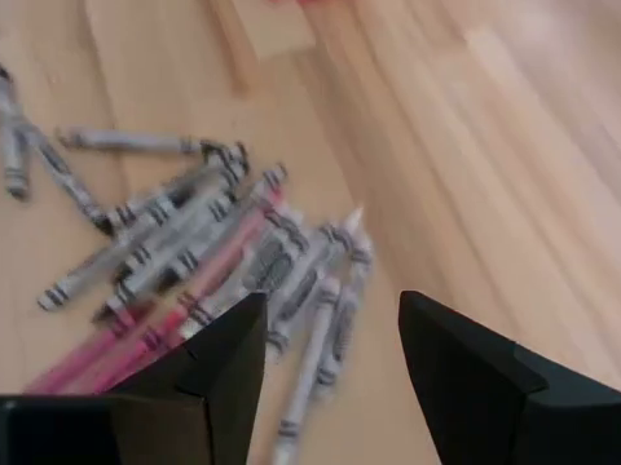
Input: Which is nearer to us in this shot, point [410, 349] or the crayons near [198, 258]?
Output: point [410, 349]
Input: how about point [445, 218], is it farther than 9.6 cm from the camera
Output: Yep
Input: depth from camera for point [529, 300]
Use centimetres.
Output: 21.4
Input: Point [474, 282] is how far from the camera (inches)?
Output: 8.5
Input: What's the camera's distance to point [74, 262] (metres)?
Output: 0.205
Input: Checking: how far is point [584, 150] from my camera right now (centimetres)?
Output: 25.4
